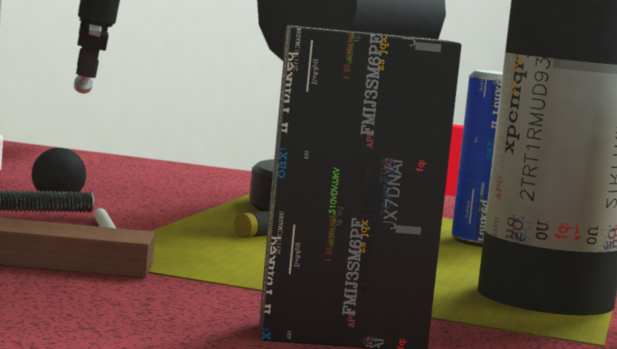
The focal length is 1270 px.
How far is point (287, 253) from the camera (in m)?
0.651
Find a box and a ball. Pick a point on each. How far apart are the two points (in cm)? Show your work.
Box: pixel (358, 188), depth ≈ 64.9 cm
Ball: pixel (59, 171), depth ≈ 98.2 cm
Difference in the image plane ≈ 21.9 cm
Depth difference = 98.2 - 64.9 = 33.3 cm
Total distance = √(difference in the image plane² + depth difference²) = √(21.9² + 33.3²) = 39.9 cm
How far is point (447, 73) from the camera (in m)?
0.644
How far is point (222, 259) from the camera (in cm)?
84.3
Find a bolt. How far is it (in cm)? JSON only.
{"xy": [46, 201], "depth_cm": 92.3}
